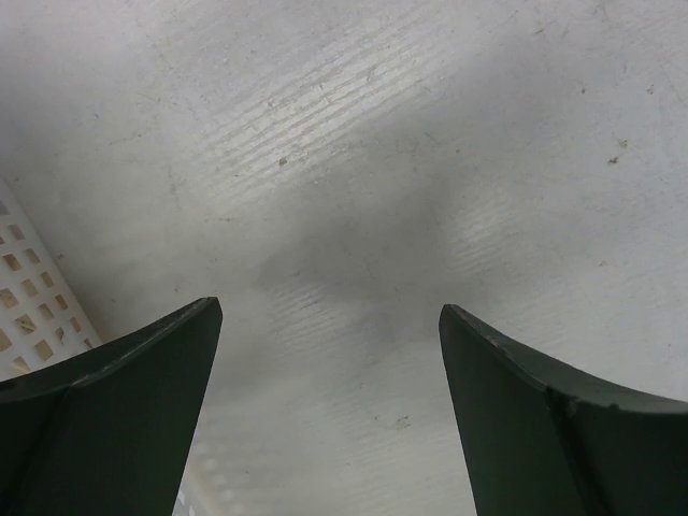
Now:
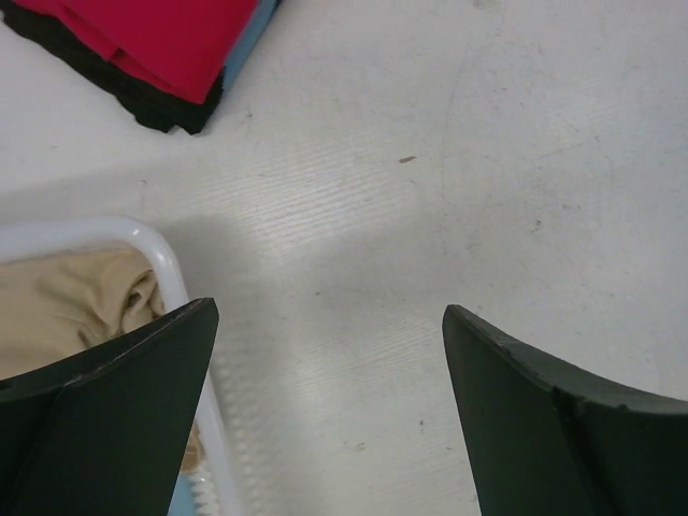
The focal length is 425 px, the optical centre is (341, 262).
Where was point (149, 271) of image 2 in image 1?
out of view
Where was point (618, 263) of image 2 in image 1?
out of view
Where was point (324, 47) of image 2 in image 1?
out of view
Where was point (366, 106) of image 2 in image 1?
out of view
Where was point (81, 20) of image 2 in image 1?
out of view
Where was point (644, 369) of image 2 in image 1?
out of view
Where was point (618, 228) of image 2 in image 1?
out of view
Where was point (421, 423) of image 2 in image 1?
hidden
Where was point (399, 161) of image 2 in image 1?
out of view
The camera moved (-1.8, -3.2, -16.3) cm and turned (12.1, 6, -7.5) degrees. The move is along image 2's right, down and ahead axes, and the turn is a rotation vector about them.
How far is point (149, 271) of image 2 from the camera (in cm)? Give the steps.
Match in image 1: out of view, so can't triangulate
Depth by eye ≈ 23.0 cm
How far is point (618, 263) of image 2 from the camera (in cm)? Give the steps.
Match in image 1: out of view, so can't triangulate
Depth by eye ≈ 32.7 cm
